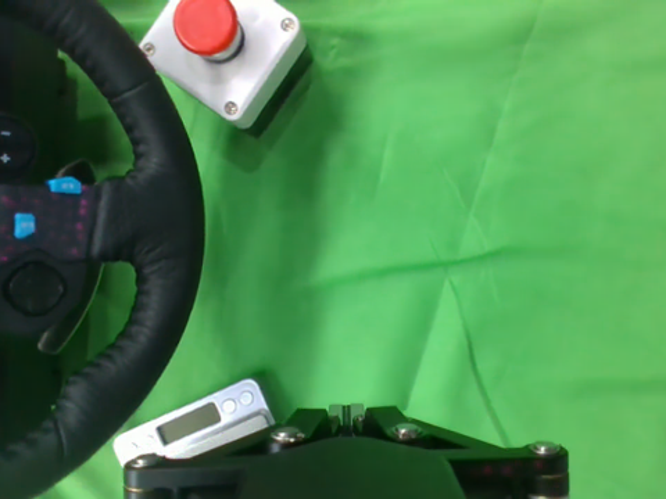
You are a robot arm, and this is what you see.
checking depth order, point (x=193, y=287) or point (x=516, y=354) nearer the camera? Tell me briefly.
point (x=193, y=287)
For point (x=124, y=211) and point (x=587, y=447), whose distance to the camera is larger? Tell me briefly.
I think point (x=587, y=447).
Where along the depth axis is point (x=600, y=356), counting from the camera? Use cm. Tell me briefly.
That's 40.8 centimetres.
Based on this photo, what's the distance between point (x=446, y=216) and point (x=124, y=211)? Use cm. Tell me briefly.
~20.2 centimetres
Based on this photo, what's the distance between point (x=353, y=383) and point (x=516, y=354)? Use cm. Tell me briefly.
Roughly 11.1 centimetres in a straight line.
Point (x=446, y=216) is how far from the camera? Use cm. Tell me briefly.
Maybe 41.4 centimetres.
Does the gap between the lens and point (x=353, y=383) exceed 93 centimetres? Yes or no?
no
